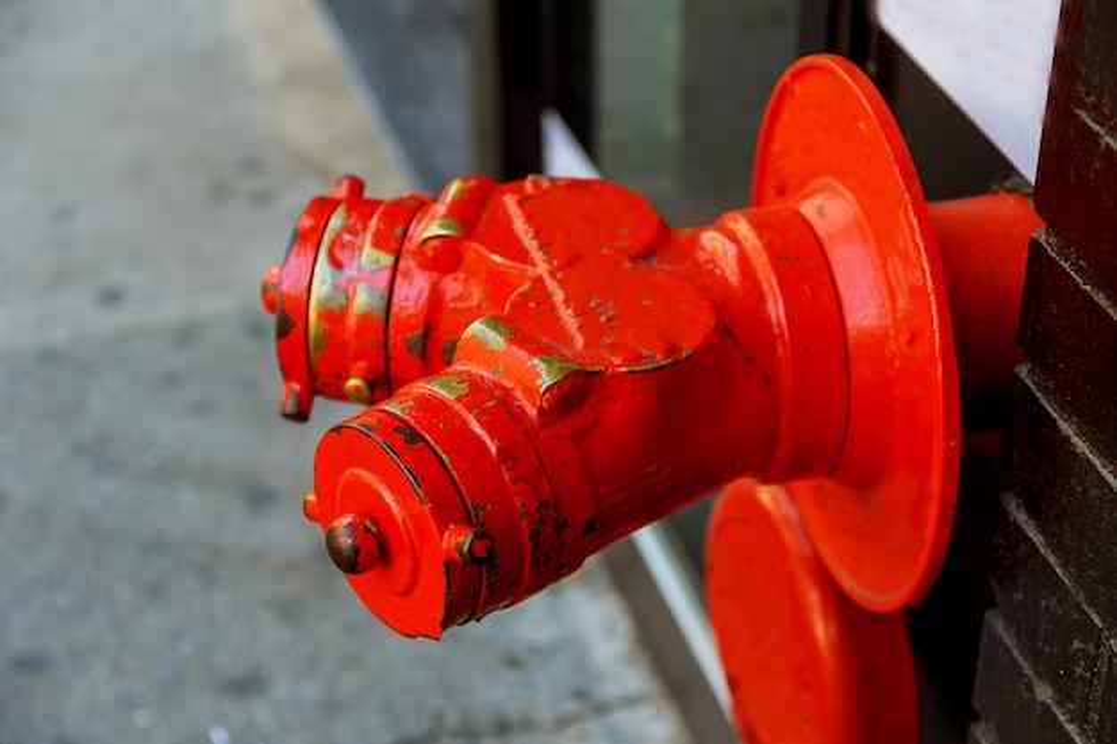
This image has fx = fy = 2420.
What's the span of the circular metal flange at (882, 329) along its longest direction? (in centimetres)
About 25.3 centimetres
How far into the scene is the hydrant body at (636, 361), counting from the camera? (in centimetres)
About 105.8 centimetres
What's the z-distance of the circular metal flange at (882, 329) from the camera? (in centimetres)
About 109.6 centimetres
